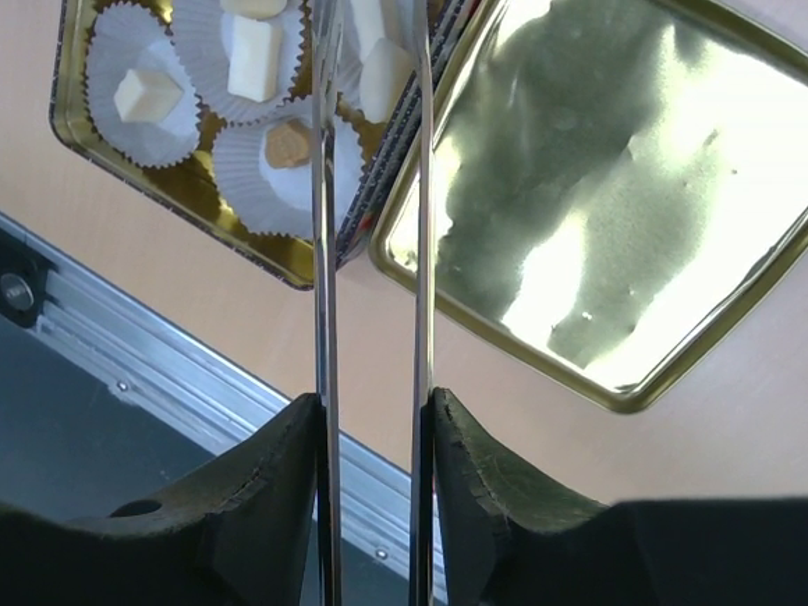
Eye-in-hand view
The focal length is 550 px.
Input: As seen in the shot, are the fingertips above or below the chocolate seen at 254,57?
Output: The fingertips appear below the chocolate seen at 254,57 in the shot.
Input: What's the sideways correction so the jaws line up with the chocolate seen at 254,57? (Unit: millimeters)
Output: 62 mm to the left, roughly.
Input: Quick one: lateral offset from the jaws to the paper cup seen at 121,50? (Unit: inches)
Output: 5.3 in to the left, more or less.
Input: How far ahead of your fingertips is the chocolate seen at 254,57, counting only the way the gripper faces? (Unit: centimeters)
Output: The chocolate seen at 254,57: 19.1 cm.
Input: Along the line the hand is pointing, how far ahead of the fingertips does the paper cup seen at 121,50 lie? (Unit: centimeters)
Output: I'd say 21.1 cm.
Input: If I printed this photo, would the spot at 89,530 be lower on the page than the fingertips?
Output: Yes.
